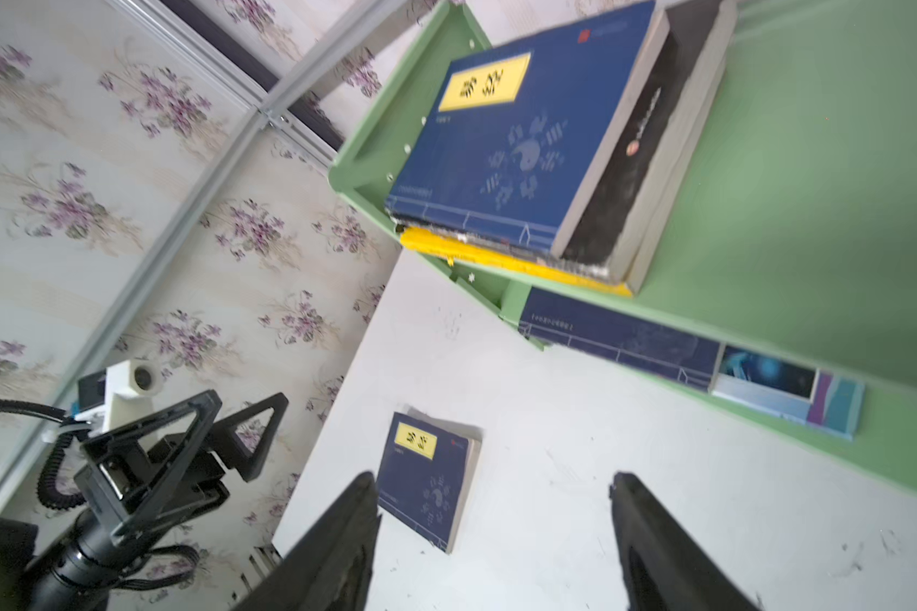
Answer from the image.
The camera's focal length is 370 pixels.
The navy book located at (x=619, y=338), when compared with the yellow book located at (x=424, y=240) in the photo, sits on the right.
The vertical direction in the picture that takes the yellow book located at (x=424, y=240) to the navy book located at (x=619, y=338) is down.
